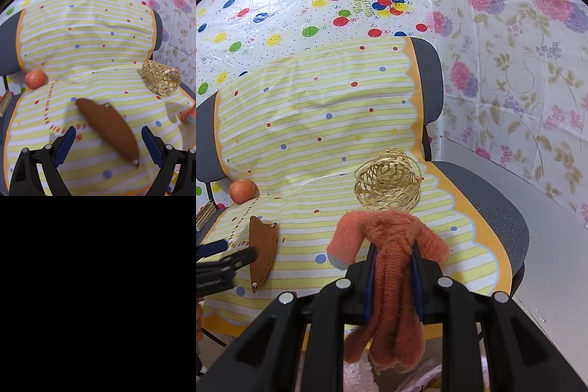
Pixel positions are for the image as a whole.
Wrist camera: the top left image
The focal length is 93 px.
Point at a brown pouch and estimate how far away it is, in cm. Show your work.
Position in the image: (107, 122)
Edge pixels: (102, 138), (123, 118)
Size in the image = √((123 − 102)² + (138 − 118)²) = 29 px
True size ≈ 4.6 cm
Depth = focal length × true size ÷ size in the image = 93 × 4.6 ÷ 29 = 14.8 cm
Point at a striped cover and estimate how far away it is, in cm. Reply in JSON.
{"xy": [84, 45], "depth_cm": 26.6}
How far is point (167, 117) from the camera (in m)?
0.18
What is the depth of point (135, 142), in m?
0.13
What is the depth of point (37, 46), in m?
0.19
